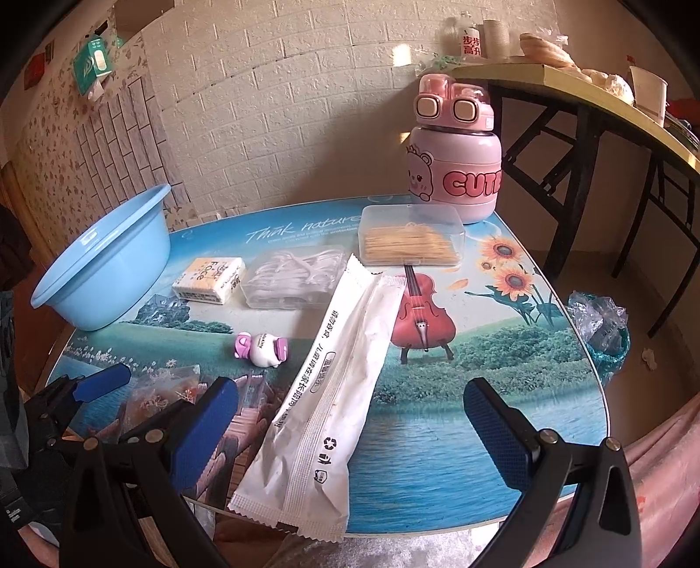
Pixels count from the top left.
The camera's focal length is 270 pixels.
What's the z-distance of the spot at (175, 252) from the camera?
approximately 32.3 centimeters
Give me the depth of the spot at (418, 247).
approximately 22.5 centimeters
What's the spatial distance between the spot at (175, 252) and the spot at (490, 237)?
approximately 40.7 centimeters
Say the depth of the spot at (288, 317).
approximately 19.7 centimeters
Which is closest to the camera between the spot at (490, 237) and the spot at (385, 476)?
the spot at (385, 476)
